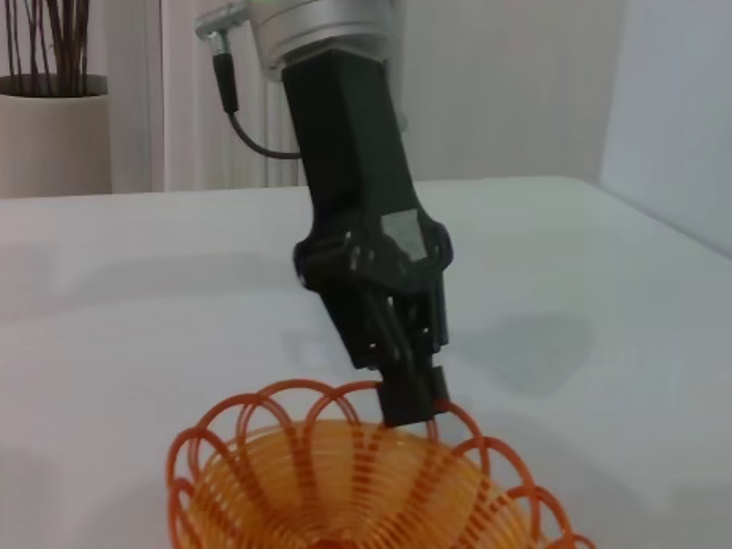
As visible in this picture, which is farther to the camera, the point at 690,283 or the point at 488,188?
the point at 488,188

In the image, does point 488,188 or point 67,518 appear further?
point 488,188

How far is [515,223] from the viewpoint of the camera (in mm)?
757

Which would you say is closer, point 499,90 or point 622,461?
point 622,461

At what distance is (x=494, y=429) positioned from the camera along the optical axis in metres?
0.453

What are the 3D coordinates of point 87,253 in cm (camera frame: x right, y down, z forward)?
(-18.9, -1.5, 65.6)

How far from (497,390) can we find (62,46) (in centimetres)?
214.9

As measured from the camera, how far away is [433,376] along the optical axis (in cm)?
36.9

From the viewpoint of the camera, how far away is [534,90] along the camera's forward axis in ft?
4.308

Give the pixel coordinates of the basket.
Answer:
(368, 519)

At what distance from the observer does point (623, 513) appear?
1.292 feet

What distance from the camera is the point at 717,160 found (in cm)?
71.7

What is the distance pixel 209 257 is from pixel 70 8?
189.6 centimetres

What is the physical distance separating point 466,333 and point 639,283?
0.158 meters

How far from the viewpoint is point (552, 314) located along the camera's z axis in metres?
0.586

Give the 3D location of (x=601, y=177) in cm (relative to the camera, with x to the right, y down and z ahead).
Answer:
(21.8, -9.0, 87.5)

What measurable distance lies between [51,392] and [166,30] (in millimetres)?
1391

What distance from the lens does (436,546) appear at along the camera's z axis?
345 millimetres
